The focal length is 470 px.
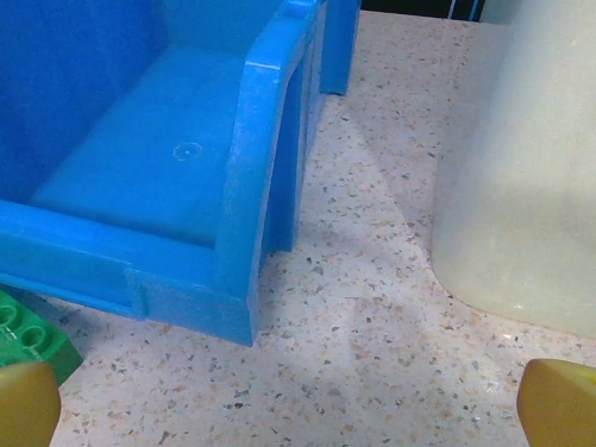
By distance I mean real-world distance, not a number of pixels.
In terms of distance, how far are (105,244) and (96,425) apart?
69 millimetres

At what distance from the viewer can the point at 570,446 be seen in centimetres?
8.1

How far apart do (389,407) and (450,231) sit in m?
0.07

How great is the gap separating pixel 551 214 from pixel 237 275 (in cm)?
10.3

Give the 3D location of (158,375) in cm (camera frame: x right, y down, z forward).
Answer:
(-5.3, 5.8, 17.8)

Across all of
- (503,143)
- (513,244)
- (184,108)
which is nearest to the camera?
(503,143)

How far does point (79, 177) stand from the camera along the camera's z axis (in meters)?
0.24

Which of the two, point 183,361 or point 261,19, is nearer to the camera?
point 183,361

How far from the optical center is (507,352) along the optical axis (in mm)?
190

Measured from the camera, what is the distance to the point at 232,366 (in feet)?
0.59

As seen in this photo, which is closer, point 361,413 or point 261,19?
point 361,413

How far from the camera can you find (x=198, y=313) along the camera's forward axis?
153mm

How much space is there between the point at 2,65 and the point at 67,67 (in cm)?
4.3

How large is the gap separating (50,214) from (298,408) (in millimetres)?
111

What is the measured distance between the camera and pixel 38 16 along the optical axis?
211 millimetres

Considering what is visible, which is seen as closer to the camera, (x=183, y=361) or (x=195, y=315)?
(x=195, y=315)

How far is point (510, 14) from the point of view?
14.2 centimetres

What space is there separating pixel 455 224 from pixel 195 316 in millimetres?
107

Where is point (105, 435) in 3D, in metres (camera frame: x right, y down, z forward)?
(-0.068, 0.075, 0.162)

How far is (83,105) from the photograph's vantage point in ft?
0.84

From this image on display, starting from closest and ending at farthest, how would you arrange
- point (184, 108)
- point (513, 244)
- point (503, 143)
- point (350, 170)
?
point (503, 143), point (513, 244), point (350, 170), point (184, 108)

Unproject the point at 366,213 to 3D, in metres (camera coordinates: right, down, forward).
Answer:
(0.035, -0.005, 0.238)

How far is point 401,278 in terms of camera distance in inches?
8.36
